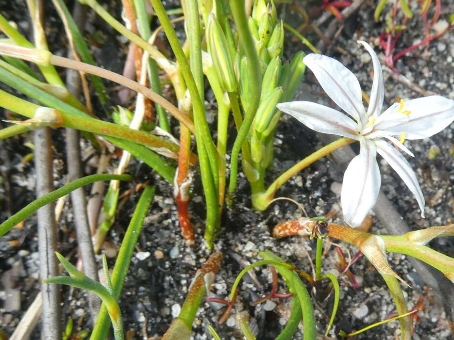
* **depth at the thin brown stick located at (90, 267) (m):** 0.088
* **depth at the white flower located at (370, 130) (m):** 0.079
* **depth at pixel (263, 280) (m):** 0.097
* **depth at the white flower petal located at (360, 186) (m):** 0.073
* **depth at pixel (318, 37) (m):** 0.115
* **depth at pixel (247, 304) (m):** 0.096
